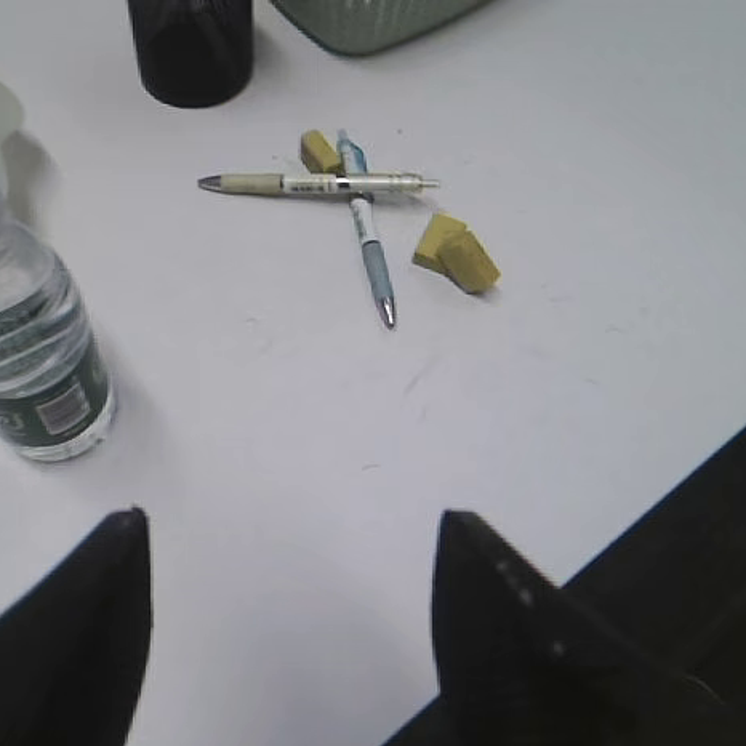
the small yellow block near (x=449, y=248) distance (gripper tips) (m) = 0.34
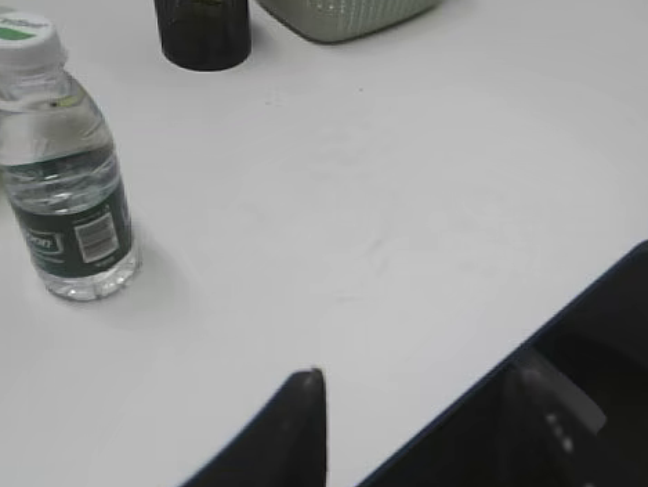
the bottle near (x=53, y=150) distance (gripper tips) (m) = 0.29
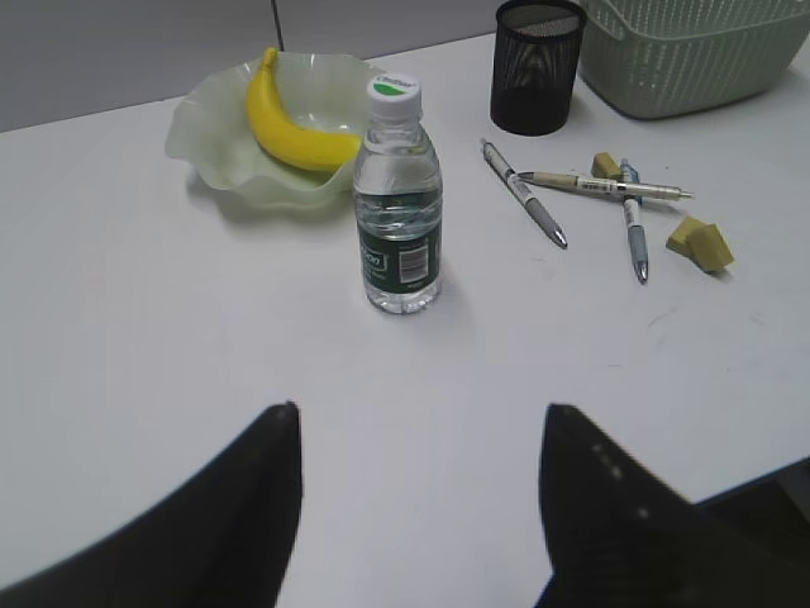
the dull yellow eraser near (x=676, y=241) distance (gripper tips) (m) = 0.42
